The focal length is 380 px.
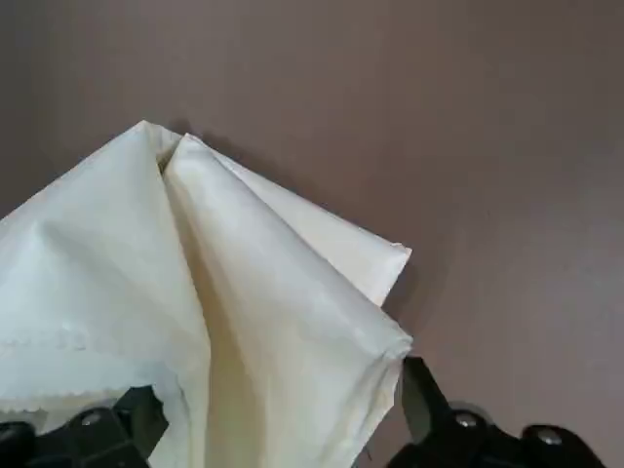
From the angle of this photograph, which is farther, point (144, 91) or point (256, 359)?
point (144, 91)

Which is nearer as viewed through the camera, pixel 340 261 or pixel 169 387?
pixel 169 387

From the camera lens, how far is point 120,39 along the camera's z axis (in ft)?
0.805

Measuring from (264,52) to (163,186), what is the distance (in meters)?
0.128

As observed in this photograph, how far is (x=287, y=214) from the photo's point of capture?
0.734 feet

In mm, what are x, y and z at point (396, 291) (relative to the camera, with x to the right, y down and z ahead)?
(55, 35, 254)

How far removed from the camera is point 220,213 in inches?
6.88

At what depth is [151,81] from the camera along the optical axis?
0.247m

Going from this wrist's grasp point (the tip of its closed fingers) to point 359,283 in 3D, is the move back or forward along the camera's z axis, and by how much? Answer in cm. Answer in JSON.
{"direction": "forward", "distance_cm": 6.9}

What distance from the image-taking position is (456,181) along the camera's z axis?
0.811ft

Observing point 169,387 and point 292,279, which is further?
point 292,279

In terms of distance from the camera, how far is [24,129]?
0.252 m

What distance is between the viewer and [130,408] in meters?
0.107

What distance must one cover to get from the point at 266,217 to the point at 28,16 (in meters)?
0.226

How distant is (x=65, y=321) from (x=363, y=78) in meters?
0.211

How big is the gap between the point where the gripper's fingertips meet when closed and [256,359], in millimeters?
15

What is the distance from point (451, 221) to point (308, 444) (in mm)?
167

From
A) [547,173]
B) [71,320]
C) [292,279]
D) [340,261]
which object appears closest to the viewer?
[71,320]

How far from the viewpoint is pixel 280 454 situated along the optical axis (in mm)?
148

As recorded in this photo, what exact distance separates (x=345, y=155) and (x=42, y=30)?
0.215 metres

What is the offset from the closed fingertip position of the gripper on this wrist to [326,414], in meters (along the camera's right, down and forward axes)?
(0.013, 0.016, -0.014)

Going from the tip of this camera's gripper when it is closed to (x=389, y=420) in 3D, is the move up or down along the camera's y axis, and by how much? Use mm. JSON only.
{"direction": "down", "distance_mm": 75}

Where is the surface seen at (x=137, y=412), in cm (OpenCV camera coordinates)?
(-5.1, 5.0, 10.9)

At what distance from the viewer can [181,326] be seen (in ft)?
0.456

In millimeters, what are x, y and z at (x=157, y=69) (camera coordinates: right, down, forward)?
(-102, -111, 246)

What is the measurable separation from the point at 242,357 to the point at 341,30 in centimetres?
20.7

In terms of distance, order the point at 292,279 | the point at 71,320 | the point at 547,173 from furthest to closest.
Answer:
the point at 547,173 → the point at 292,279 → the point at 71,320
